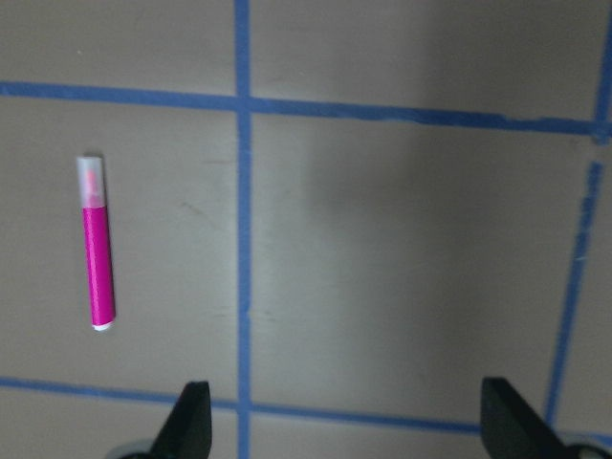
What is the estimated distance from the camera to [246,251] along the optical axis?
301mm

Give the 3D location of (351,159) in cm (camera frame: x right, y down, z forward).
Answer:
(2.6, -4.4, 28.2)

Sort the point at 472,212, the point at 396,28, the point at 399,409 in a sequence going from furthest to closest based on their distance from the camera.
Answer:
the point at 399,409 > the point at 472,212 > the point at 396,28

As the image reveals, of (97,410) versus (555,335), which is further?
(97,410)

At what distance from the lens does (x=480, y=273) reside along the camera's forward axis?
29.6cm

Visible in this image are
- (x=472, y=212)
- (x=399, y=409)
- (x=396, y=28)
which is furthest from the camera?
(x=399, y=409)

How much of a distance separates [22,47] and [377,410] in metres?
0.344

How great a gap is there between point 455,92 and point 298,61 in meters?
0.097

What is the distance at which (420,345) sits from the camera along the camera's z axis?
1.019 ft

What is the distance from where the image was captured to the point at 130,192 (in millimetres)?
295

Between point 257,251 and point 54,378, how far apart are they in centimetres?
19.6

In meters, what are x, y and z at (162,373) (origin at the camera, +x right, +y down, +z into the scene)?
(-0.110, 0.107, 0.327)

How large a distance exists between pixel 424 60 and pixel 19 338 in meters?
0.351

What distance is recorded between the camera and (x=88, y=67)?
27.8 centimetres

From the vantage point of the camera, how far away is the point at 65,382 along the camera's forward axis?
34.2cm

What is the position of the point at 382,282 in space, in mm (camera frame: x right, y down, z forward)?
(49, 37, 301)

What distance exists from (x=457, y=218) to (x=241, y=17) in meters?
0.185

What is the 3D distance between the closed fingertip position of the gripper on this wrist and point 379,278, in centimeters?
14.6

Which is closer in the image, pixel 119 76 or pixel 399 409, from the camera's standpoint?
pixel 119 76

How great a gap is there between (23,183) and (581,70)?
1.204 ft

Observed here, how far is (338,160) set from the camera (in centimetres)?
28.2

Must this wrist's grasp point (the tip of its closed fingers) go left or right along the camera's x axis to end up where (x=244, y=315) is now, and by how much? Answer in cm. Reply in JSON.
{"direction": "left", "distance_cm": 5.9}

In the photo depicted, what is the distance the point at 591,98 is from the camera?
265 mm

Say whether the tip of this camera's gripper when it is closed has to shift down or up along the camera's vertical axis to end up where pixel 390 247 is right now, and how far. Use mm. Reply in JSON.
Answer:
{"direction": "up", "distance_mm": 46}

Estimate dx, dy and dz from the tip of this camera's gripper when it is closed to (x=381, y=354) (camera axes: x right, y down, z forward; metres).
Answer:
(0.038, 0.031, 0.153)

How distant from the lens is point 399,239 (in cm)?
29.3

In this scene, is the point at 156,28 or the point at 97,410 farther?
the point at 97,410
